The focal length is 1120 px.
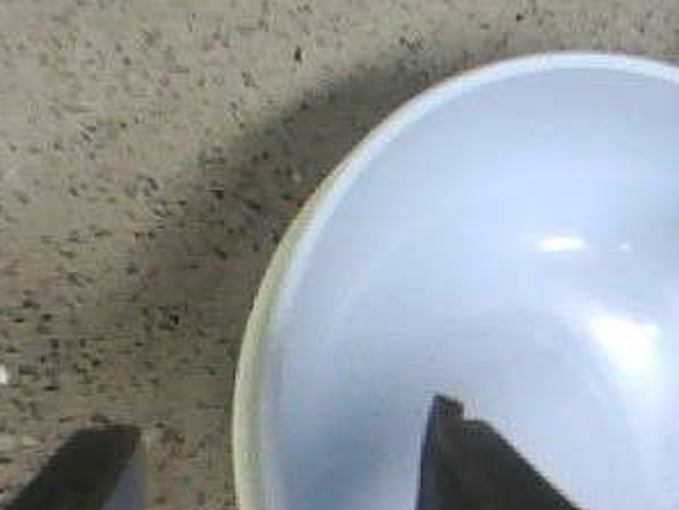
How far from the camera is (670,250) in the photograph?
231mm

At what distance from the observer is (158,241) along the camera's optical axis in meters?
0.244

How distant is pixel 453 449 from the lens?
0.111m

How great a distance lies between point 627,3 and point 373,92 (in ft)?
0.225

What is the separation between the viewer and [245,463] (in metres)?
0.185

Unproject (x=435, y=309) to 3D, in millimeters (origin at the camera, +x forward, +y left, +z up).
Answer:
(228, -19, -11)

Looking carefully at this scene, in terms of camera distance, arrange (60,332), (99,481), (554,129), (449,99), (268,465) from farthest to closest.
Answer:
(60,332), (554,129), (449,99), (268,465), (99,481)

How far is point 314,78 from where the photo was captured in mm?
257

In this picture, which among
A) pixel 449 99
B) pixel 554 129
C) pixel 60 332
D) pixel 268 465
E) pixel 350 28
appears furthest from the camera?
pixel 350 28

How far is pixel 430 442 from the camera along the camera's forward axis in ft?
0.384

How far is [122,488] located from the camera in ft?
0.340

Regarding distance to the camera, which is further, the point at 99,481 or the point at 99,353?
the point at 99,353

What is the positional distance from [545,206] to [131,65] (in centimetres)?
9.6

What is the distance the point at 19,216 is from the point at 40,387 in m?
0.037

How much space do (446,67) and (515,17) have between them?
22mm

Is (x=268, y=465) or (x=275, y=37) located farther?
(x=275, y=37)

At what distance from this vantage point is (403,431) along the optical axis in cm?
22.5

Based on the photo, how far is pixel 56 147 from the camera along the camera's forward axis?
0.242 meters

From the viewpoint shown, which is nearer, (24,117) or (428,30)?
(24,117)

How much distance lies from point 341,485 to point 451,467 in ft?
0.357

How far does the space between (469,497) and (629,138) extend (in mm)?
124

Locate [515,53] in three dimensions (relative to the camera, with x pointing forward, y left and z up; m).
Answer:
(0.269, -0.042, 0.048)

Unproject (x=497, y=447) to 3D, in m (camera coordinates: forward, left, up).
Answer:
(0.113, -0.016, -0.019)
